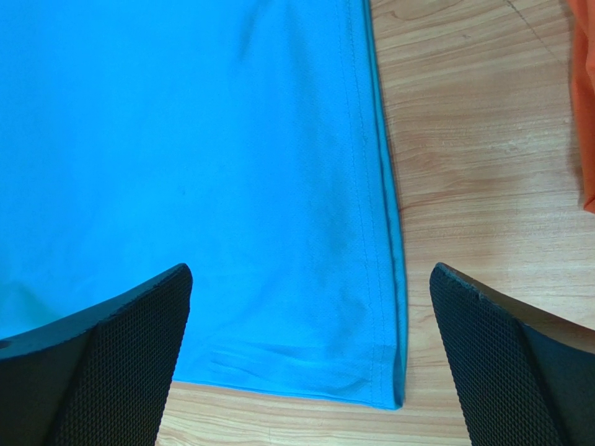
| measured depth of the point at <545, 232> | 20.6 cm |
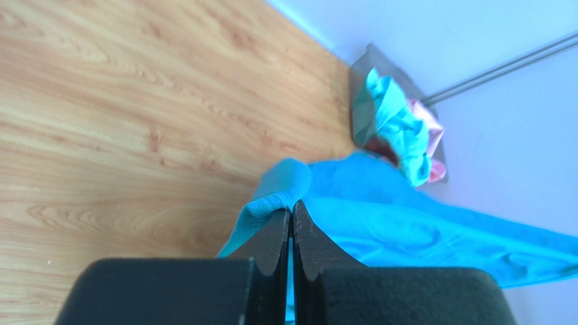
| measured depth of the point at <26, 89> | 31.9 cm |
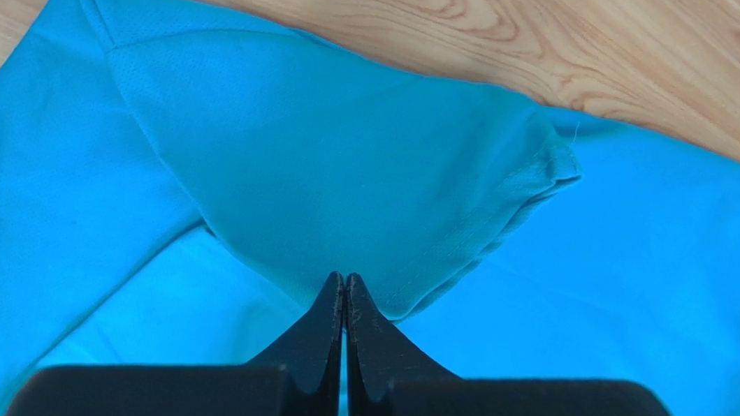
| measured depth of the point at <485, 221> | 24.5 cm |
